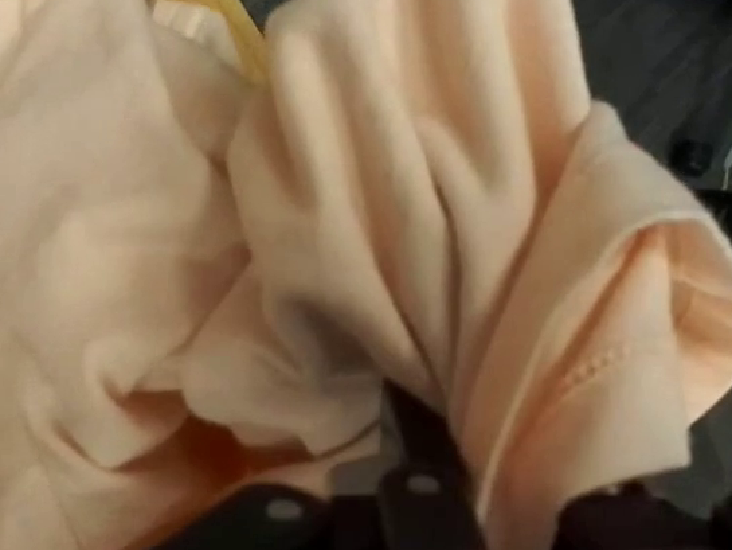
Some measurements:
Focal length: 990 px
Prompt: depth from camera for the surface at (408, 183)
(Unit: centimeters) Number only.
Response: 15.1

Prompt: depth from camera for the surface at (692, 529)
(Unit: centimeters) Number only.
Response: 12.4

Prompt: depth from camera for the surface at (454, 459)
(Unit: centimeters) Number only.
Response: 14.0

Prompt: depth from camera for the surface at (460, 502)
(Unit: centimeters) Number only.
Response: 12.4

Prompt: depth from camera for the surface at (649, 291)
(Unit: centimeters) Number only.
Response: 14.0

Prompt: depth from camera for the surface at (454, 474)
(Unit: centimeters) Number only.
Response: 13.5

